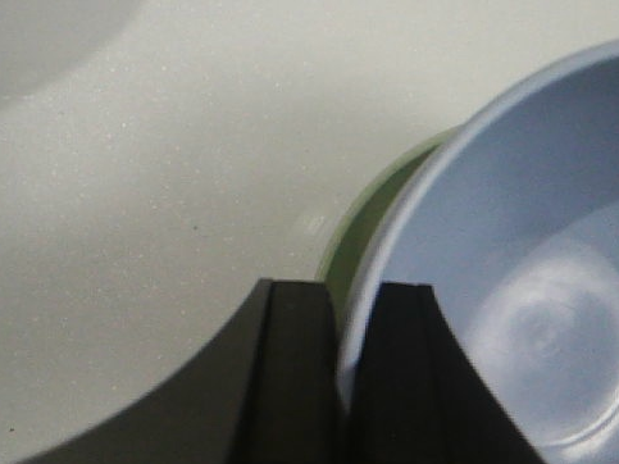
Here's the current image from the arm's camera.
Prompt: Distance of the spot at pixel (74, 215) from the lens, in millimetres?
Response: around 218 mm

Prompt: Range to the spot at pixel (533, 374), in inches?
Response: around 6.4 in

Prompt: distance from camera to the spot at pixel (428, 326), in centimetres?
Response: around 10.3 cm

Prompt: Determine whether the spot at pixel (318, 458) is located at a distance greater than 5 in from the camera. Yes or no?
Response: no

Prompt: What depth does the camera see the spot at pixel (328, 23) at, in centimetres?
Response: around 22.7 cm

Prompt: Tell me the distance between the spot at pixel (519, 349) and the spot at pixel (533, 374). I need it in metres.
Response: around 0.008 m

